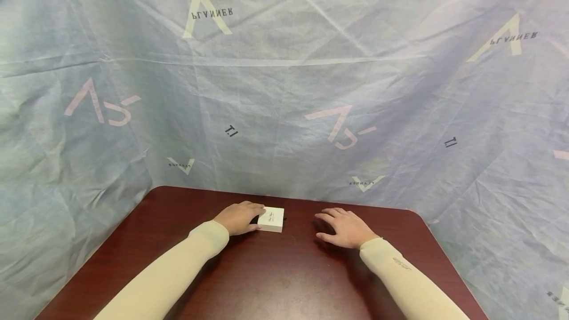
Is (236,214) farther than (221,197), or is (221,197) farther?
(221,197)

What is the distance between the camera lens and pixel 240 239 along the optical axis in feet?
2.090

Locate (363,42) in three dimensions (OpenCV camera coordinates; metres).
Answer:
(0.161, -0.263, 0.424)

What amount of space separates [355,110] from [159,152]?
0.617 m

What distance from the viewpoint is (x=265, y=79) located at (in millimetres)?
462

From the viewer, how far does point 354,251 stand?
62.5cm

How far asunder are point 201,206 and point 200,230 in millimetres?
306

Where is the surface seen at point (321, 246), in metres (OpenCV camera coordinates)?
(0.113, 0.291, 0.632)

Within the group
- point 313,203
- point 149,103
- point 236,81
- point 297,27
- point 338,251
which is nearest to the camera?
point 297,27

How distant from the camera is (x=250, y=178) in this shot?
27.81 inches

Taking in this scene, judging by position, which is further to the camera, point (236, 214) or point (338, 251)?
point (338, 251)

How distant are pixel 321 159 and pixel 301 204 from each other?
8.97 inches

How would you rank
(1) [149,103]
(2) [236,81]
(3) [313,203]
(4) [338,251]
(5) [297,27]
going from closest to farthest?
(5) [297,27] → (2) [236,81] → (1) [149,103] → (4) [338,251] → (3) [313,203]

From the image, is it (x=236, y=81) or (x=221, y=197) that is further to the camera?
(x=221, y=197)

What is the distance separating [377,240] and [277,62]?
1.655 ft

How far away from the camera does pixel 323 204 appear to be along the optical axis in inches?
30.17

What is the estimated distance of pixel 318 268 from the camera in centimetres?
57.4

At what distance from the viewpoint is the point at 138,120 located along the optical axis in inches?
23.46

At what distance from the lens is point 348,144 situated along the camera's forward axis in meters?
0.582

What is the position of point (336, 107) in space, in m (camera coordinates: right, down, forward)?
(0.128, -0.141, 0.512)

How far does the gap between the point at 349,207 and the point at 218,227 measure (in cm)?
52.2

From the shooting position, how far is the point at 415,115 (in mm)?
561

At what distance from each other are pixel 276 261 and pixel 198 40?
2.030ft
